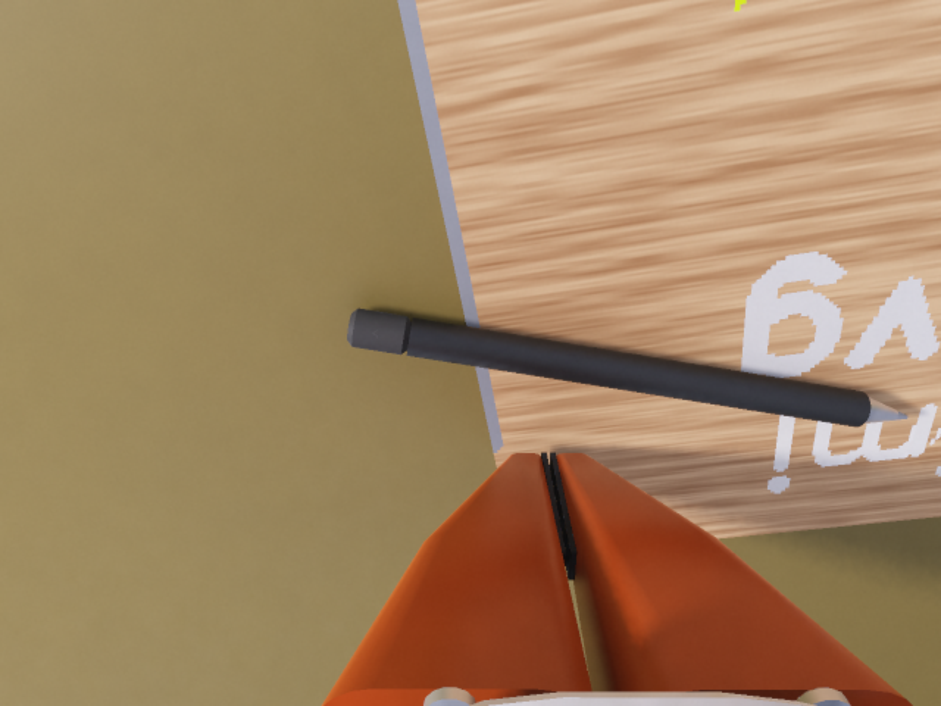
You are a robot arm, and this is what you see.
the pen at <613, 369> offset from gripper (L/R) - right by 0.4 inches
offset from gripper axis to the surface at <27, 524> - left by 4.7 inches, down by 1.0 inches
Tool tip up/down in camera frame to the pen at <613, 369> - up
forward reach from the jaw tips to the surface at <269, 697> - 1.0 inches
